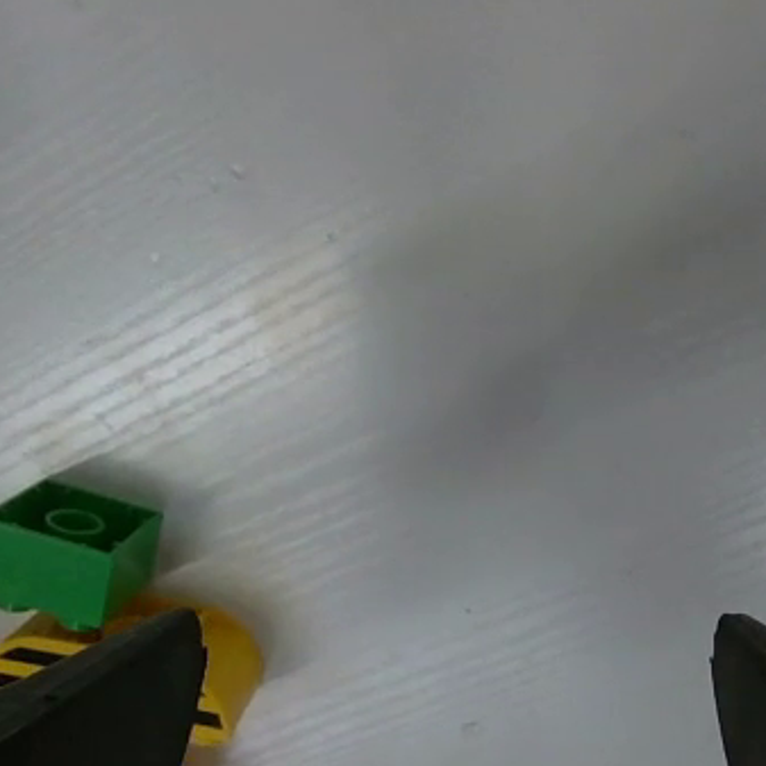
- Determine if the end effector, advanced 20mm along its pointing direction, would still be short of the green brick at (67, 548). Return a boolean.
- true
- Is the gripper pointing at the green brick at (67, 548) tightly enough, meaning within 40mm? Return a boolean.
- false
